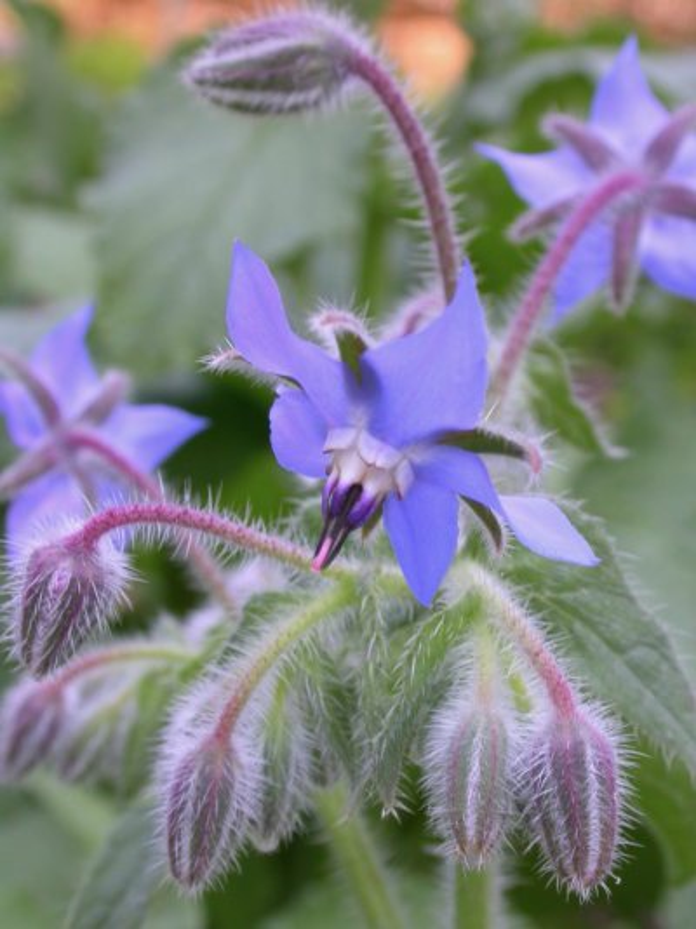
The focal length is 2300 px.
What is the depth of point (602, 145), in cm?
18.2
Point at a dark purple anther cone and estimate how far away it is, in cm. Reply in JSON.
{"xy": [341, 519], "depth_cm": 13.6}
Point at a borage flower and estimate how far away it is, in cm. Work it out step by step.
Position in the image: (388, 428)
Edge pixels: (232, 282), (590, 564)
Size in the image = √((590 - 232)² + (564 - 282)²) = 456 px
True size ≈ 2.6 cm
Distance from the camera = focal length · true size / size in the image = 2300 · 2.6 / 456 = 13.1 cm
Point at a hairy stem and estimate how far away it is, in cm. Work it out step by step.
Position in the image: (416, 157)
Edge pixels: (357, 44), (453, 294)
Size in the image = √((453 - 357)² + (294 - 44)²) = 268 px
True size ≈ 1.9 cm
Distance from the camera = focal length · true size / size in the image = 2300 · 1.9 / 268 = 16.3 cm
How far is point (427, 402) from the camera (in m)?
0.130
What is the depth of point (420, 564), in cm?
13.3
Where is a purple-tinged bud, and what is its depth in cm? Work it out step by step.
Position in the image: (207, 787)
Edge pixels: (199, 889), (214, 677)
Size in the image = √((214 - 199)² + (889 - 677)²) = 213 px
True size ≈ 1.3 cm
Distance from the camera = focal length · true size / size in the image = 2300 · 1.3 / 213 = 14.0 cm
